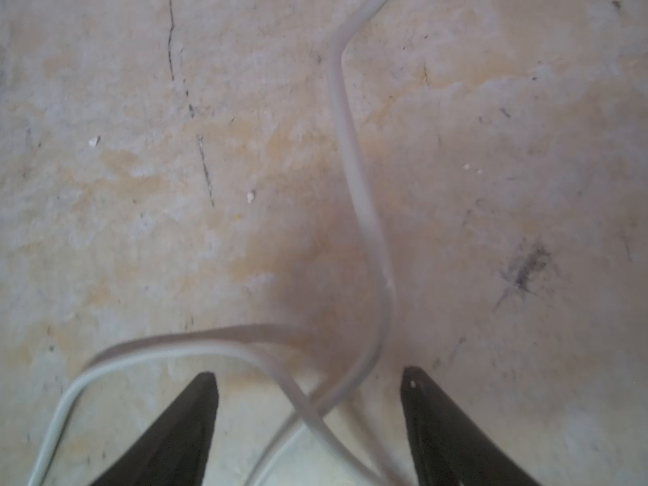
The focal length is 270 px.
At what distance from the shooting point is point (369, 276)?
0.438 ft

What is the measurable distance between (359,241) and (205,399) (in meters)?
0.09

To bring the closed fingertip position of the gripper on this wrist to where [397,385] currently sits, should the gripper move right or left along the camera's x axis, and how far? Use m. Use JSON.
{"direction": "right", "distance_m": 0.038}

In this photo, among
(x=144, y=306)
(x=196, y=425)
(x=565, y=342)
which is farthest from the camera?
(x=144, y=306)

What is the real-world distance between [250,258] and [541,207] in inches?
5.51

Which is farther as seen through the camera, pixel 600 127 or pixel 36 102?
pixel 36 102

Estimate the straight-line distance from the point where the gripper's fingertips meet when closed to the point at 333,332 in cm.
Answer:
3.8

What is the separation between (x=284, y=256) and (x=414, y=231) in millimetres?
65

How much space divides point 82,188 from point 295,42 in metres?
0.15

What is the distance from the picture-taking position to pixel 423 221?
135 millimetres

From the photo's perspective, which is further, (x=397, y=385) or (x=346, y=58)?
(x=346, y=58)

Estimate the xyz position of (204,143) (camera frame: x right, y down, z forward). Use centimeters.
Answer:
(-7.0, -5.4, 15.3)

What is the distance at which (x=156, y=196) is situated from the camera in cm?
15.1

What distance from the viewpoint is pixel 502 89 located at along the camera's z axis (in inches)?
5.53

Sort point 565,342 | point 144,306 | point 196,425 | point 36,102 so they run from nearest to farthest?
1. point 196,425
2. point 565,342
3. point 144,306
4. point 36,102

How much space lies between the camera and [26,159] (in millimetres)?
164

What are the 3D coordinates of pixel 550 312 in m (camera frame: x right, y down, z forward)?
(0.097, 0.028, 0.124)

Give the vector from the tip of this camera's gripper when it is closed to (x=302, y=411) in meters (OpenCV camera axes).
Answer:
(-0.005, 0.024, 0.032)

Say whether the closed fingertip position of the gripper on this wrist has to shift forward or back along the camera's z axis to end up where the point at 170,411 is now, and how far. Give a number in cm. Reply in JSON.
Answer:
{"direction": "back", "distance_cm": 2.4}

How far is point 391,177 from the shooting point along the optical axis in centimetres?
13.9

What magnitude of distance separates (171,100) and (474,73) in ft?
0.56

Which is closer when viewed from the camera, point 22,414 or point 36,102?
point 22,414

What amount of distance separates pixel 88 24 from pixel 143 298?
7.25 inches

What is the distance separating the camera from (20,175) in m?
0.16

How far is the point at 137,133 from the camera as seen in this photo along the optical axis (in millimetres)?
159

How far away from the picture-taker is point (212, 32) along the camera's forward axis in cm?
16.4

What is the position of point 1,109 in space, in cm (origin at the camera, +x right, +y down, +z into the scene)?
(-22.4, -8.6, 17.3)
